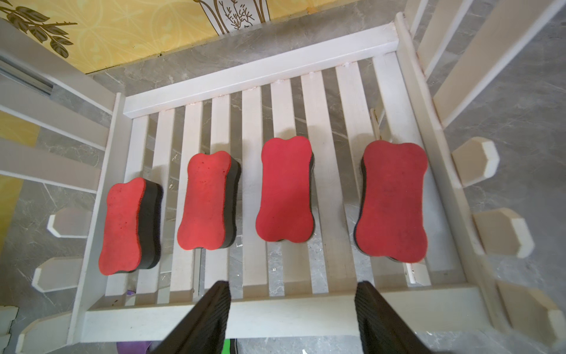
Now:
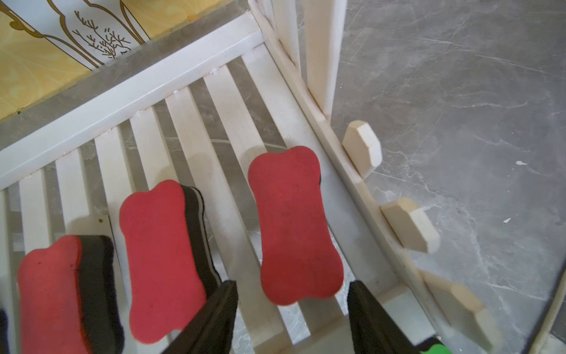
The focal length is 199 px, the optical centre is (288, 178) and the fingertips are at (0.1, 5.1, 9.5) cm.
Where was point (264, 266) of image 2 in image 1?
[361, 222]
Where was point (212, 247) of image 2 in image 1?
[312, 198]
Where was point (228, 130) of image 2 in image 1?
[346, 114]
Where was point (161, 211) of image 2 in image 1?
[292, 156]
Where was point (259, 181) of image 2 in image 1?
[372, 159]
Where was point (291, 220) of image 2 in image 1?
[392, 197]
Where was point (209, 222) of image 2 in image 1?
[315, 179]
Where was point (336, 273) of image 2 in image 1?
[419, 248]
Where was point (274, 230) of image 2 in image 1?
[376, 200]
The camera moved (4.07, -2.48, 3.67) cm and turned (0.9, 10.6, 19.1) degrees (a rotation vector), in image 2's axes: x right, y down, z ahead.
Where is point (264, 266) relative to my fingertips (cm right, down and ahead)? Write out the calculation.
Match in image 1: (361, 222)
Lens distortion: small
Without the rotation = (361, 222) rotated by (-0.9, -10.6, -19.1) degrees = (332, 204)
Shift in x = 332 − 264 = 68 px
Pixels from centre = 332 − 288 = 44 px
Depth = (focal length × move right − pixels from centre × move ahead) ÷ shift = (199 × 4.07 − 44 × 3.67) ÷ 68 = (809.93 − 161.48) ÷ 68 = 648.45 ÷ 68 = 9.5 cm
Right of the camera ≈ -1.2 cm
Down from the camera ≈ 3.9 cm
Offset = (right, down, depth) − fingertips = (-1.2, 3.9, 9.5) − (0.1, 5.1, 9.5) = (-1.3, -1.2, 0.0) cm
Between the fingers? maybe
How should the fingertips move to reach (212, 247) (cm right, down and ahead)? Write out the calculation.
Match in image 1: (312, 198)
Lens distortion: small
Without the rotation = (312, 198) rotated by (-0.9, -10.6, -19.1) degrees = (281, 198)
Shift in x = 281 − 212 = 69 px
Pixels from centre = 281 − 288 = -7 px
Depth = (focal length × move right − pixels from centre × move ahead) ÷ shift = (199 × 4.07 − (-7) × 3.67) ÷ 69 = (809.93 − (-25.69)) ÷ 69 = 835.62 ÷ 69 = 12.1 cm
Right of the camera ≈ -4.6 cm
Down from the camera ≈ 3.9 cm
Offset = (right, down, depth) − fingertips = (-4.6, 3.9, 12.1) − (0.1, 5.1, 9.5) = (-4.7, -1.2, 2.6) cm
Between the fingers? no
